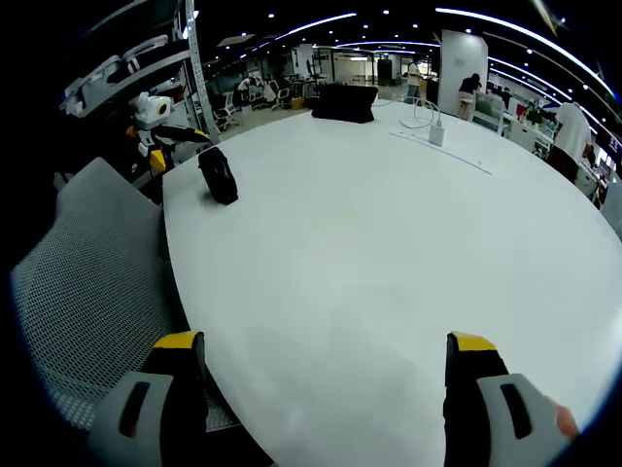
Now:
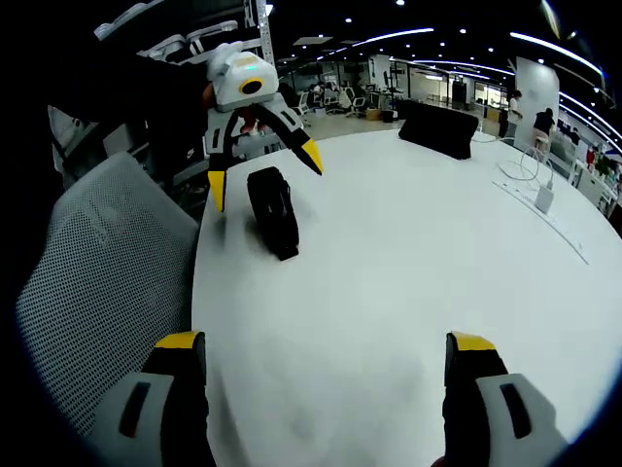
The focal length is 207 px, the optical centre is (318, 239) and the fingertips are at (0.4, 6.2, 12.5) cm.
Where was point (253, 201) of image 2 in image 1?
[203, 171]
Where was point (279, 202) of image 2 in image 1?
[221, 165]
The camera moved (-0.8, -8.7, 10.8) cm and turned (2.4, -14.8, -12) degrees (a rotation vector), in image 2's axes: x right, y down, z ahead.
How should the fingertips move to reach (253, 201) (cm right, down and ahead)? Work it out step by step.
Match in image 1: (203, 171)
Lens distortion: too large to triangulate
Depth ≈ 22.6 cm
Right of the camera ≈ -7.5 cm
Down from the camera ≈ -4.3 cm
Offset = (right, down, depth) − fingertips = (-7.5, -4.3, 22.6) − (0.4, 6.2, 12.5) = (-7.9, -10.5, 10.1) cm
Between the fingers? no
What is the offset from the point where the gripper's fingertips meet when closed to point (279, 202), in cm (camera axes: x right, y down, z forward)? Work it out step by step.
Match in image 1: (221, 165)
Lens distortion: too large to triangulate
Depth ≈ 21.8 cm
Right of the camera = (x − centre x) × depth / focal length = (279 − 318) × 21.8 / 207 = -4.1 cm
Down from the camera = (y − centre y) × depth / focal length = (202 − 239) × 21.8 / 207 = -3.9 cm
Offset = (right, down, depth) − fingertips = (-4.1, -3.9, 21.8) − (0.4, 6.2, 12.5) = (-4.5, -10.1, 9.3) cm
Between the fingers? no
